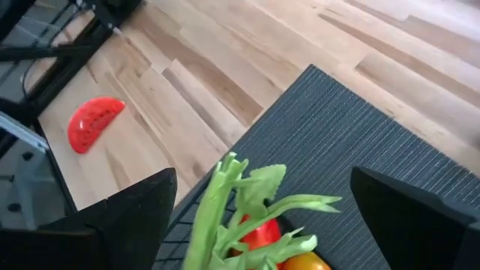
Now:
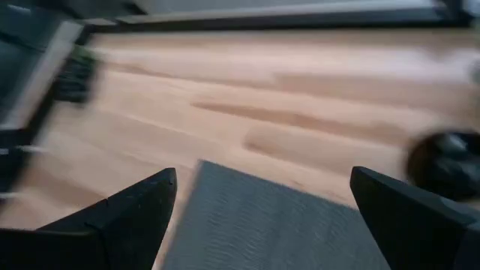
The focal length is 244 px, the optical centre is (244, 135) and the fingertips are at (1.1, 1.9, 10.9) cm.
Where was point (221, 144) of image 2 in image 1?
[334, 58]
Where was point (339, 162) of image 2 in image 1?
[437, 110]
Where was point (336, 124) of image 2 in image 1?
[451, 81]
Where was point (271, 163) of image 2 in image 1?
[373, 89]
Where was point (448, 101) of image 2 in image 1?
out of view
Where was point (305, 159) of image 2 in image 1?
[407, 97]
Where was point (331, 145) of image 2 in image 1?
[436, 95]
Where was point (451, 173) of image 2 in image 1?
out of view
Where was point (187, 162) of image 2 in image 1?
[298, 63]
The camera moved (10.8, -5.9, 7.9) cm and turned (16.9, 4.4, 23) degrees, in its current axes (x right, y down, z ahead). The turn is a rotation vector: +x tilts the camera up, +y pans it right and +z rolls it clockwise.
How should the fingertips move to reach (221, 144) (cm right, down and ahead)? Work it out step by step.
Match in image 1: (334, 58)
Lens distortion: small
With the camera's turn undone = (334, 58) rotated by (-16.9, -4.4, -23) degrees = (288, 109)
Parallax in x = 288 - 221 = 67 px
Pixels from centre = 288 - 244 = 44 px
Depth = (focal length * move right - pixels from centre * move ahead) / parallax = (244 * 10.8 - 44 * 7.9) / 67 = (2635.2 - 347.6) / 67 = 2287.6 / 67 = 34.1 cm
Right of the camera = (x - centre x) * depth / focal length = (221 - 244) * 34.1 / 244 = -3.2 cm
Down from the camera = (y - centre y) * depth / focal length = (144 - 135) * 34.1 / 244 = 1.3 cm
Offset = (right, down, depth) - fingertips = (-3.2, 1.3, 34.1) - (1.1, 1.9, 10.9) = (-4.3, -0.6, 23.2) cm
Between the fingers? no
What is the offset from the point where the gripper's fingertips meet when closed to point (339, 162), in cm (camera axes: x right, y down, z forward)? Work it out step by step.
Match in image 1: (437, 110)
Lens distortion: small
With the camera's turn undone = (437, 110) rotated by (-16.9, -4.4, -23) degrees = (395, 115)
Parallax in x = 395 - 339 = 56 px
Pixels from centre = 395 - 244 = 151 px
Depth = (focal length * move right - pixels from centre * move ahead) / parallax = (244 * 10.8 - 151 * 7.9) / 56 = (2635.2 - 1192.9) / 56 = 1442.3 / 56 = 25.8 cm
Right of the camera = (x - centre x) * depth / focal length = (339 - 244) * 25.8 / 244 = 10.0 cm
Down from the camera = (y - centre y) * depth / focal length = (162 - 135) * 25.8 / 244 = 2.9 cm
Offset = (right, down, depth) - fingertips = (10.0, 2.9, 25.8) - (1.1, 1.9, 10.9) = (8.9, 1.0, 14.9) cm
Between the fingers? no
